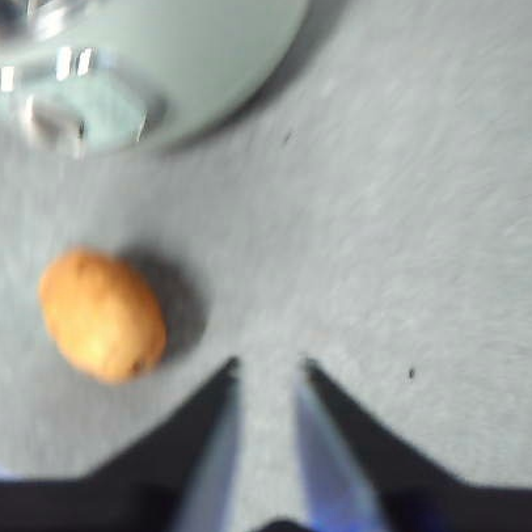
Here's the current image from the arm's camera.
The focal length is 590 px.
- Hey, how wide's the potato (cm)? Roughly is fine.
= 6
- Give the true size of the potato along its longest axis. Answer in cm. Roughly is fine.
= 9
